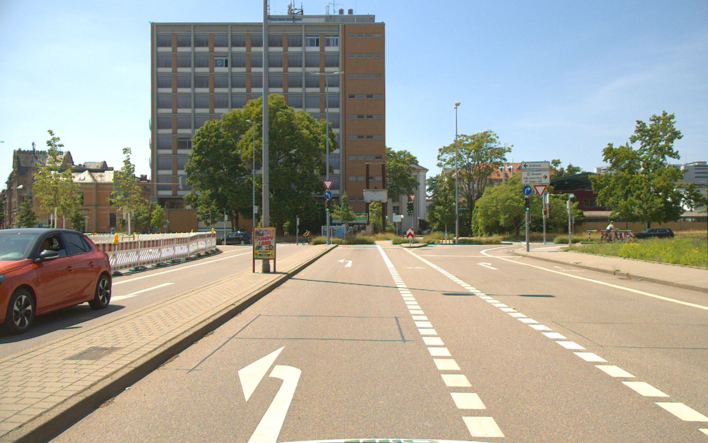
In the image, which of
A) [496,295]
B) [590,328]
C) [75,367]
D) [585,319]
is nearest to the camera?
[75,367]

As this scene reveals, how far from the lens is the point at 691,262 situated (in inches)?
852

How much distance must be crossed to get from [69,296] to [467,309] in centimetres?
701

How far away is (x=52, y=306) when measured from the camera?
9123mm

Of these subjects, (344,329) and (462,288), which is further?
(462,288)

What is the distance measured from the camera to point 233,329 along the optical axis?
29.2 ft

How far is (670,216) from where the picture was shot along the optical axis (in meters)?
76.2

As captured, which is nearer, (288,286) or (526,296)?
(526,296)

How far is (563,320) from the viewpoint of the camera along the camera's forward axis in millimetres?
10063

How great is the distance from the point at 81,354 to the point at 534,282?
13688mm

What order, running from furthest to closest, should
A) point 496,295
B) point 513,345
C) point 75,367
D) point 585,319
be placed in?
point 496,295, point 585,319, point 513,345, point 75,367

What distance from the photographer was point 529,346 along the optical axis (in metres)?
7.81

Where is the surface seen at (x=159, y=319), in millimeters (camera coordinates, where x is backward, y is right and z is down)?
(-8862, -2981, 1436)

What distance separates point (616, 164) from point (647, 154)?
4.04m

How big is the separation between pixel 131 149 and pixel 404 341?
3068 centimetres

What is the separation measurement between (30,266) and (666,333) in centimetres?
960

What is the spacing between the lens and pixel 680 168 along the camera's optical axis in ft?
239

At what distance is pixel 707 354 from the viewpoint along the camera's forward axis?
24.8 ft

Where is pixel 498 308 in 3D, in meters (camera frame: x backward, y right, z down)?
(-11.56, 2.69, 1.68)

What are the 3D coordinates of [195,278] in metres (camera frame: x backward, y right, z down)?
(-17.62, -4.88, 1.70)

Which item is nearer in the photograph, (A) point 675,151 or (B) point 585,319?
(B) point 585,319

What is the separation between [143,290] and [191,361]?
8381mm

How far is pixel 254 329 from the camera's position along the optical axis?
895cm
